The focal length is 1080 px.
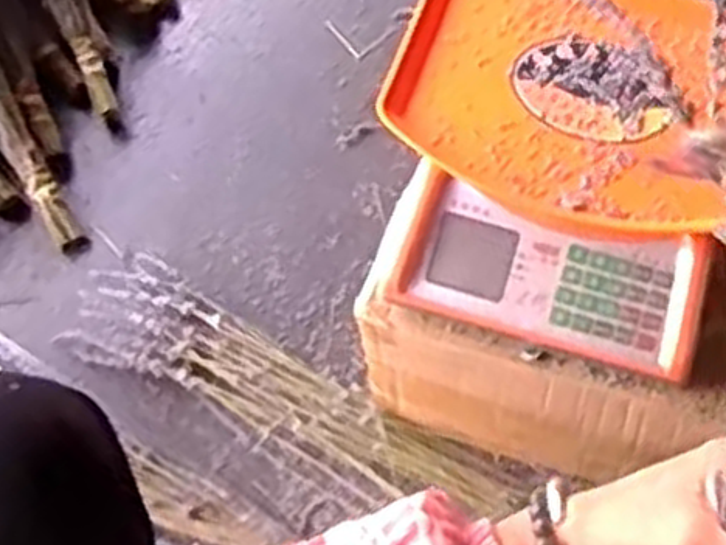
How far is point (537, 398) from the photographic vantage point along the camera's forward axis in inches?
32.67

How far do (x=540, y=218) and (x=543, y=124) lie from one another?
0.07 m

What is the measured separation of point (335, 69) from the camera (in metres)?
1.15

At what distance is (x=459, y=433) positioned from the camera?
36.08 inches

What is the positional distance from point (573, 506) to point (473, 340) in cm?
38.7

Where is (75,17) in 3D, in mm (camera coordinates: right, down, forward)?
(-279, -256, 1123)

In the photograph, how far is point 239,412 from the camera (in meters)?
0.97

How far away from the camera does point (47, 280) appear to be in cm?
106.7

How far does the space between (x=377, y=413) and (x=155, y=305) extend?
220mm

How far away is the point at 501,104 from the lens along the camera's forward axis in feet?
2.53

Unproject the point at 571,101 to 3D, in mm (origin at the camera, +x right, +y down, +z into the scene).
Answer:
(154, -125, 772)

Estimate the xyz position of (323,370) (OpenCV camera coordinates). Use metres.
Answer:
(-0.030, 0.086, 1.002)

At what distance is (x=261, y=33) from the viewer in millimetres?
1191

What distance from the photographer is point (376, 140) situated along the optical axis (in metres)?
1.11

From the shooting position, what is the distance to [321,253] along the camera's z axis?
104.7 centimetres
